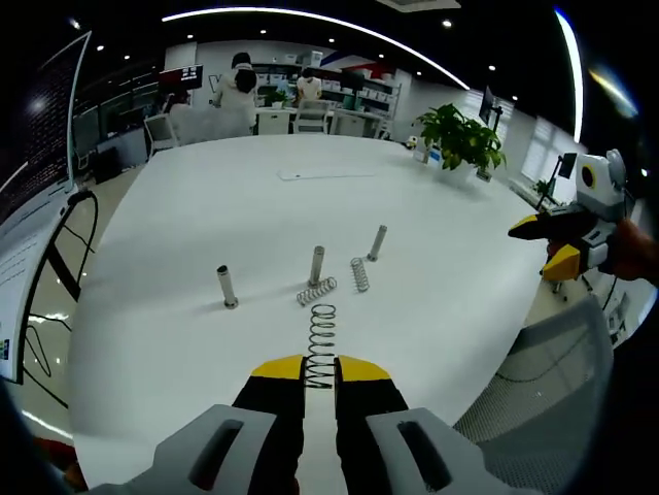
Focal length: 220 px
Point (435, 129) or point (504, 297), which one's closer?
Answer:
Point (504, 297)
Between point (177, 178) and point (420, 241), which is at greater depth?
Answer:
Point (177, 178)
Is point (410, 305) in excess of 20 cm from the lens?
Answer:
Yes
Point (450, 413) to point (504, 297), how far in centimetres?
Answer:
26.7 cm
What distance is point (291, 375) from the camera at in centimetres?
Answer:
8.3 cm
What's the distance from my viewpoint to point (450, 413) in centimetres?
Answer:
16.0 cm
